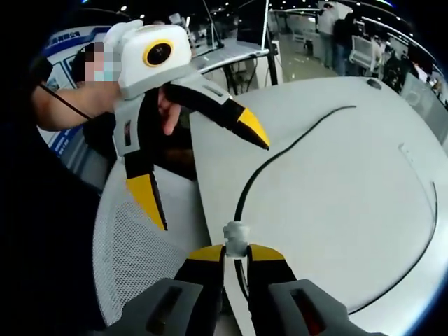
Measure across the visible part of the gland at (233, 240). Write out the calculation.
True size: about 1.8 cm
Edges: (225, 240), (248, 240)
Size in the image = 248 - 225 = 23 px
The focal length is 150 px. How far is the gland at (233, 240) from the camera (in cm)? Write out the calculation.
Depth = focal length * true size / size in the image = 150 * 1.8 / 23 = 11.7 cm
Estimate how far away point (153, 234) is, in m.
0.22
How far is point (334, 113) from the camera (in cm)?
33.8
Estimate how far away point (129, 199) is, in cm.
20.8
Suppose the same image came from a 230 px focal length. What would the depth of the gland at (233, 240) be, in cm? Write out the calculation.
Depth = focal length * true size / size in the image = 230 * 1.8 / 23 = 18.0 cm
